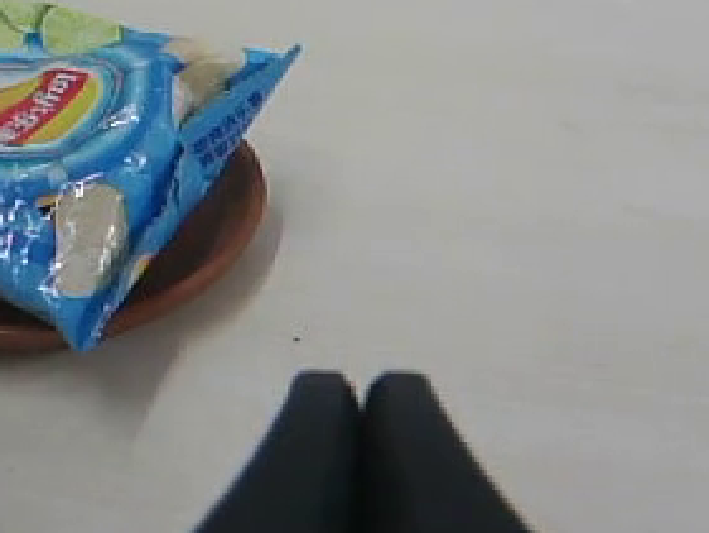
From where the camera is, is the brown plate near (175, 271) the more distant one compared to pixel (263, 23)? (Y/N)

N

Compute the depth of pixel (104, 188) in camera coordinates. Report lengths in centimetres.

38.2 cm

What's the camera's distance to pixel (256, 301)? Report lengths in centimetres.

42.1 cm

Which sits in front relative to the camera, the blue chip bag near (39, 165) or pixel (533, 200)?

the blue chip bag near (39, 165)

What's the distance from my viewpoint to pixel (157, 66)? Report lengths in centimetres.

42.1 cm

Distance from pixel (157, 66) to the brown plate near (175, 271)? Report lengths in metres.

0.071 m

